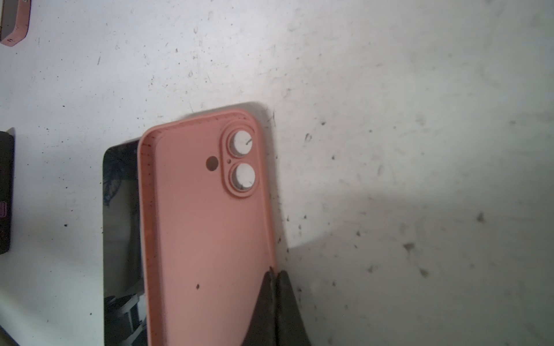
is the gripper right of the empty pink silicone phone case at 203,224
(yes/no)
Yes

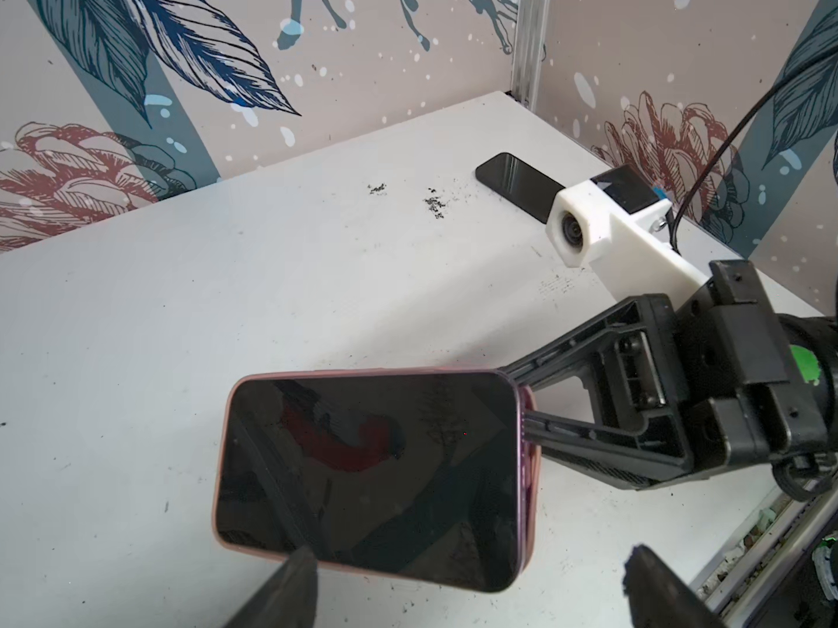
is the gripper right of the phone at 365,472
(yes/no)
Yes

